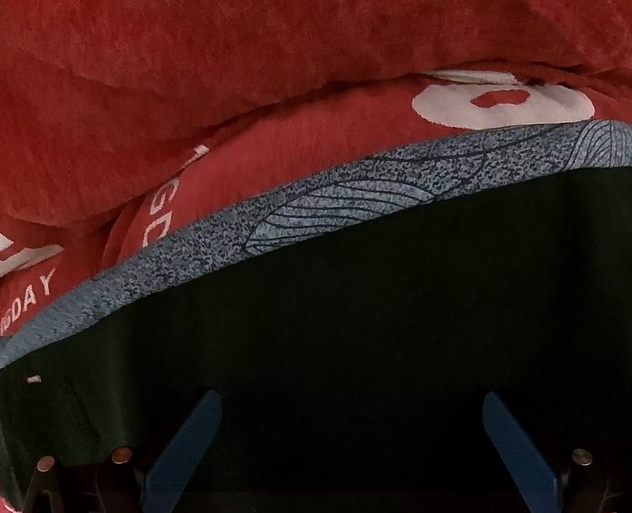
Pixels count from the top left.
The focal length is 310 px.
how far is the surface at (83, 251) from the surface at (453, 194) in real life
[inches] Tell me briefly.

The distance from the surface at (453, 194) to the surface at (83, 251) is 12.4 inches.

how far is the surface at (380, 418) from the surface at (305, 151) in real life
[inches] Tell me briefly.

The distance from the surface at (305, 151) to the surface at (380, 418) is 6.0 inches.

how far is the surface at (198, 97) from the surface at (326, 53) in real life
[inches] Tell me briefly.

The distance from the surface at (326, 53) to the surface at (198, 97) is 3.2 inches.

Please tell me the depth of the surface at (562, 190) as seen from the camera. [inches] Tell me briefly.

The surface at (562, 190) has a depth from the camera of 4.5 inches.

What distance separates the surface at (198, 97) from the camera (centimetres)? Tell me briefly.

The camera sees the surface at (198, 97) at a depth of 16.9 centimetres.

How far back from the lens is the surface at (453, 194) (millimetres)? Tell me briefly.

The camera sees the surface at (453, 194) at a depth of 124 millimetres.

